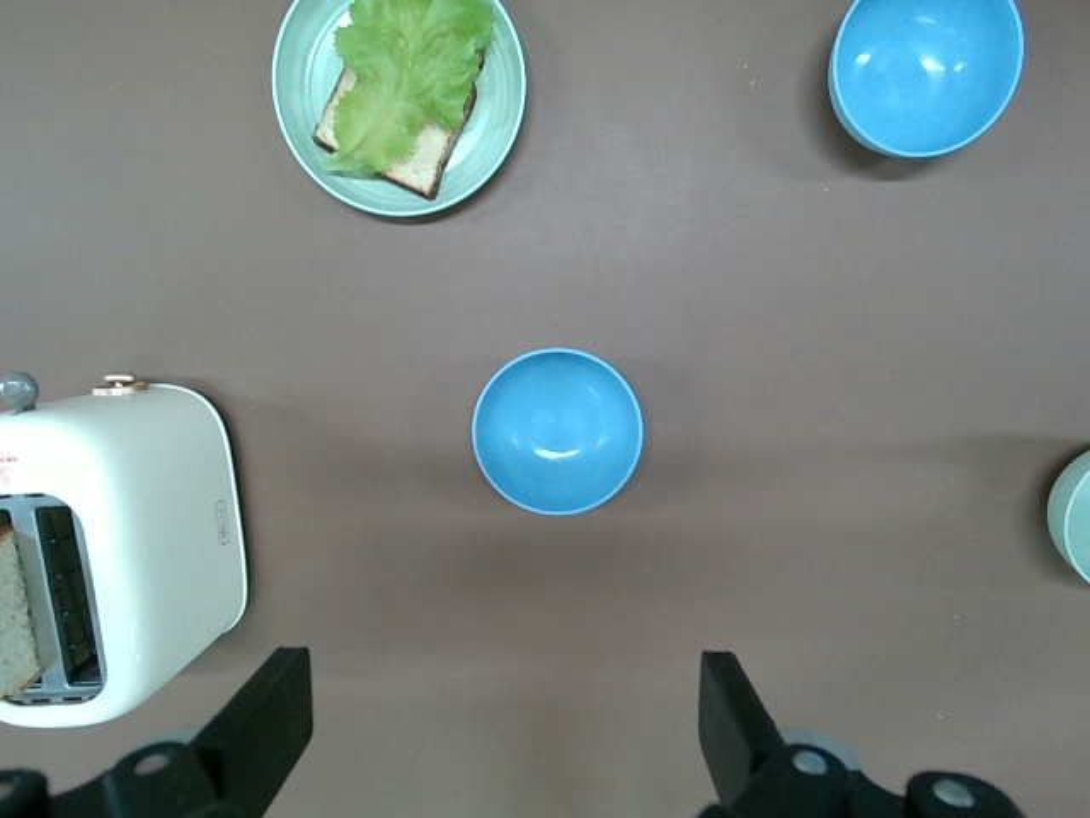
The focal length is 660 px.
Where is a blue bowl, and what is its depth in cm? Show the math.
Position in the image: (557, 421)
Edges: (472, 431), (642, 431)
Size in pixels = 642 - 472 = 170 px
Real size ≈ 13.6 cm
Depth = focal length · real size / size in pixels = 660 · 13.6 / 170 = 52.8 cm
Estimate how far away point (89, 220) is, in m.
0.558
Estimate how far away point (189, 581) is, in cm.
50.1
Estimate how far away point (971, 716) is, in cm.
60.2
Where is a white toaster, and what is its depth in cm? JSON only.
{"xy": [120, 495], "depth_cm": 43.0}
